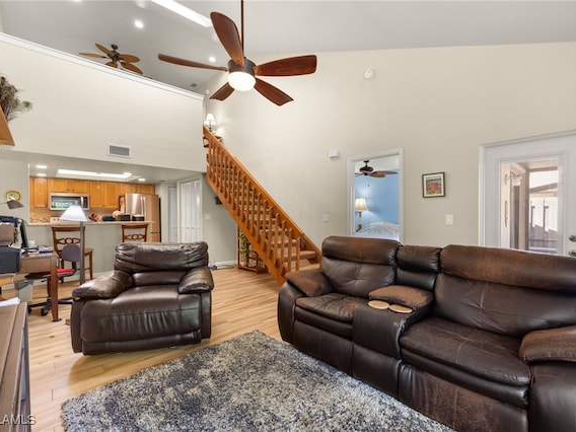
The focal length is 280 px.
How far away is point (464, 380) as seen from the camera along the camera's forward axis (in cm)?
152

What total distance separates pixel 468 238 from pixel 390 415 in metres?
2.23

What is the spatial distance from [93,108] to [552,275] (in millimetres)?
5440

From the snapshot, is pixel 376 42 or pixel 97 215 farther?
pixel 97 215

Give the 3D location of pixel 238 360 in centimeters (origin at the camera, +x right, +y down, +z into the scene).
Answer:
(-41, 120, 230)

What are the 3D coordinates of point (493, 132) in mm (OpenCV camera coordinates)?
(2204, -898, 2939)

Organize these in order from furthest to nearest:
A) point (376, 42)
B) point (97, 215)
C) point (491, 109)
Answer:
point (97, 215) → point (376, 42) → point (491, 109)

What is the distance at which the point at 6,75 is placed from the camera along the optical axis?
11.1 ft

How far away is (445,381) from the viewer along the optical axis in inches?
63.1

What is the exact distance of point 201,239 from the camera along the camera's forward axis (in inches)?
240

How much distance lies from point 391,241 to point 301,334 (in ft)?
3.99

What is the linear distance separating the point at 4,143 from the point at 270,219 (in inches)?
126

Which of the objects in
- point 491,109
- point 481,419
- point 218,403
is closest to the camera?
point 481,419

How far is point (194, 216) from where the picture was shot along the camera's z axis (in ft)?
20.8

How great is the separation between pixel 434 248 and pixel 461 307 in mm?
522

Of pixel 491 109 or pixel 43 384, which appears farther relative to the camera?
pixel 491 109

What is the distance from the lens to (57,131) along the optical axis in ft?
12.3

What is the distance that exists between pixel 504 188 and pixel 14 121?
5.87 meters

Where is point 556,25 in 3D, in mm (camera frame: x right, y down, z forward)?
(2284, -1618, 2327)

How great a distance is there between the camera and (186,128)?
502 centimetres

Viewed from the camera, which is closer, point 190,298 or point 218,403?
point 218,403

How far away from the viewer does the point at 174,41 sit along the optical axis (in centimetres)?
539

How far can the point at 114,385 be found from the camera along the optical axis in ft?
6.47
